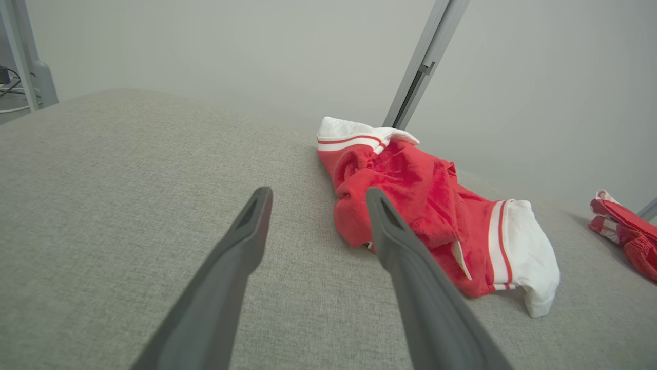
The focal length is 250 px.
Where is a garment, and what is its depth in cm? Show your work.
Pixel: (486, 258)
Edge pixels: (324, 165), (557, 264)
Apparent span = √((557 - 324)² + (264 - 165)²) = 253 px
Physical span ≈ 25.4 cm
Distance from the camera = focal length · physical span / apparent span = 250 · 25.4 / 253 = 25.1 cm
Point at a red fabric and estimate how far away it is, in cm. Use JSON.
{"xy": [443, 211], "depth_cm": 20.5}
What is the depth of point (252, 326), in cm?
15.9
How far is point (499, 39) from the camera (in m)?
0.604
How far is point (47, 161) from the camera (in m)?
0.220
